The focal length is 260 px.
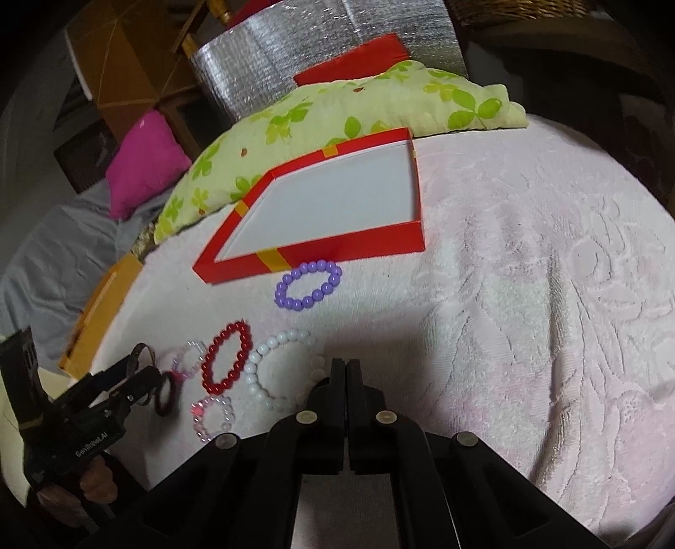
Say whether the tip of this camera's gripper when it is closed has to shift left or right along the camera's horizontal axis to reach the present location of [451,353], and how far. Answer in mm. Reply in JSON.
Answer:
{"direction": "right", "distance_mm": 64}

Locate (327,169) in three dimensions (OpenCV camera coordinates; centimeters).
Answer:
(-2.4, -20.5, 38.0)

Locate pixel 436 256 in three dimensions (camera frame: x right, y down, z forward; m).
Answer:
(0.075, -0.032, 0.193)

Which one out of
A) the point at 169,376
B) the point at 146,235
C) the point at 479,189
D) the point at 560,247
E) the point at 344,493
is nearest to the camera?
the point at 344,493

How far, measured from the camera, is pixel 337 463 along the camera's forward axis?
6.5 centimetres

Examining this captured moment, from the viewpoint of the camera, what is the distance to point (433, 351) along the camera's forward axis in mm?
147

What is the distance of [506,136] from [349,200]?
0.305 metres

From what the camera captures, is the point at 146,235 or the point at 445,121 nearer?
the point at 445,121

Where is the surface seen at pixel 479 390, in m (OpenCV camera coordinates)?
(0.076, 0.051, 0.122)

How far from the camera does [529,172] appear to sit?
8.92 inches

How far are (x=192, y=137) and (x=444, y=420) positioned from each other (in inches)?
46.32

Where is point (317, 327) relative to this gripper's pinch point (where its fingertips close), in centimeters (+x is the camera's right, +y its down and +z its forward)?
(-1.9, -1.5, 6.3)

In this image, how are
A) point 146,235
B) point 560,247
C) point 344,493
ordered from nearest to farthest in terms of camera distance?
point 344,493
point 560,247
point 146,235

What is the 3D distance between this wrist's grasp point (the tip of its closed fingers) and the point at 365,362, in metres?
0.035

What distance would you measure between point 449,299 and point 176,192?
713 mm

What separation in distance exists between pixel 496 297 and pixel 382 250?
9.8 cm

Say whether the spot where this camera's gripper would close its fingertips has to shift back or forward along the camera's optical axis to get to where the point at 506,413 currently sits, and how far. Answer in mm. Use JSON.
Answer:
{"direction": "back", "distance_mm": 20}

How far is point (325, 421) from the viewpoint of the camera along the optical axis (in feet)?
0.256

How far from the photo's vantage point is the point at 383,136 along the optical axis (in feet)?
1.161

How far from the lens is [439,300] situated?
0.550 ft

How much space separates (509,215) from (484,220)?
0.028m

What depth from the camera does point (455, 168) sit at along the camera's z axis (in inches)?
10.74

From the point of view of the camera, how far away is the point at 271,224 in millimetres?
327

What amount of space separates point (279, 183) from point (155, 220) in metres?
0.523

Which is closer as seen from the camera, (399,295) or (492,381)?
(492,381)

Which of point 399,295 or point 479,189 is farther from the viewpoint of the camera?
point 479,189

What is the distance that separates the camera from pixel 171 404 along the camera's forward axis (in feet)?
0.646
